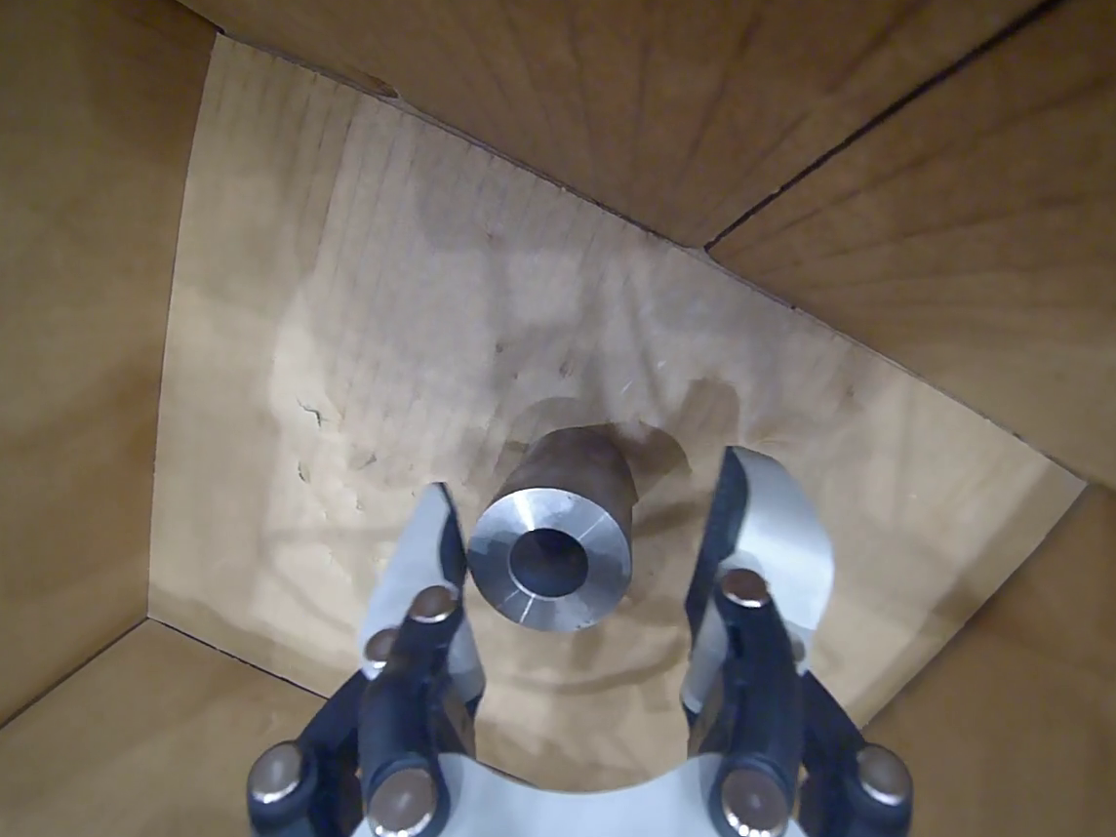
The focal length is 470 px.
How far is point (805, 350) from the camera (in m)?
0.133
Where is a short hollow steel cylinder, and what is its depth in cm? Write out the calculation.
Position in the image: (549, 560)
Endpoints: (476, 523), (630, 533)
Size in the image = sqrt((630 - 476)^2 + (533 - 523)^2) = 154 px
Physical size: about 3.3 cm
Depth = focal length * physical size / size in the image = 470 * 3.3 / 154 = 10.1 cm
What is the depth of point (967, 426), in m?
0.137
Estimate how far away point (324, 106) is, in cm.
12.0
